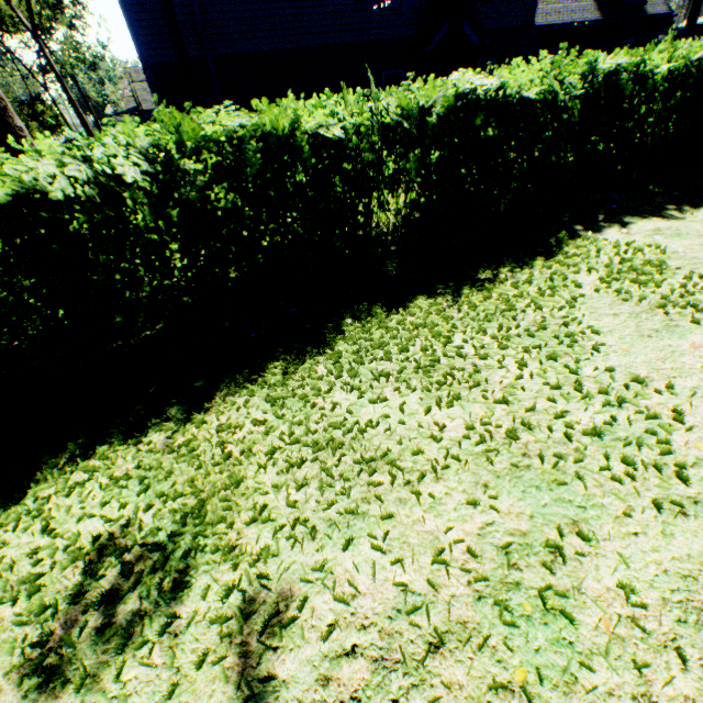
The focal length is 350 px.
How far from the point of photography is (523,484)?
2664mm

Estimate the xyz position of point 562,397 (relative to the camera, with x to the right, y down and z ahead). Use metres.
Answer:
(1.96, 0.42, 3.26)

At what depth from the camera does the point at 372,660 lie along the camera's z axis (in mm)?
1989

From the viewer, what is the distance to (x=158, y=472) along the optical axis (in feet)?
10.6

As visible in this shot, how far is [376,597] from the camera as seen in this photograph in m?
2.22

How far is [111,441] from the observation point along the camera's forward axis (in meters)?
3.63

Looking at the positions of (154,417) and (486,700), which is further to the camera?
(154,417)

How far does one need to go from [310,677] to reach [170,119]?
5.33 metres

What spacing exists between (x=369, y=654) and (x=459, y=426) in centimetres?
179

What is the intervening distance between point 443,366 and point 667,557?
2.16 metres

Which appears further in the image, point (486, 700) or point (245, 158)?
point (245, 158)

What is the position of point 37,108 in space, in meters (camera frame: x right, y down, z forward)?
(-42.43, -32.92, 47.56)

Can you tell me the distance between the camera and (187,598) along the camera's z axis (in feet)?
7.89

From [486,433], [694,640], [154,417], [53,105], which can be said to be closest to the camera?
[694,640]

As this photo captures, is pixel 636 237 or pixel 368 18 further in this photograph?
pixel 368 18

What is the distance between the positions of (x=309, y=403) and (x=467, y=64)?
17.6 meters

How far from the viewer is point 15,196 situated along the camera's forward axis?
3.76 m

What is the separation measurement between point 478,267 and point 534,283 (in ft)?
2.79

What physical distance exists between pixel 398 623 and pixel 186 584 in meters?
1.46

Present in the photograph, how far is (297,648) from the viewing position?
209 cm

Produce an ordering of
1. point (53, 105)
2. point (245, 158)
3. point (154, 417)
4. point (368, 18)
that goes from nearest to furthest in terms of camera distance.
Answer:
point (154, 417) → point (245, 158) → point (368, 18) → point (53, 105)

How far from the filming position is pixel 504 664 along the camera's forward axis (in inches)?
74.5

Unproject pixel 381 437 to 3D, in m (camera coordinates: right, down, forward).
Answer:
(0.27, 0.78, 3.17)
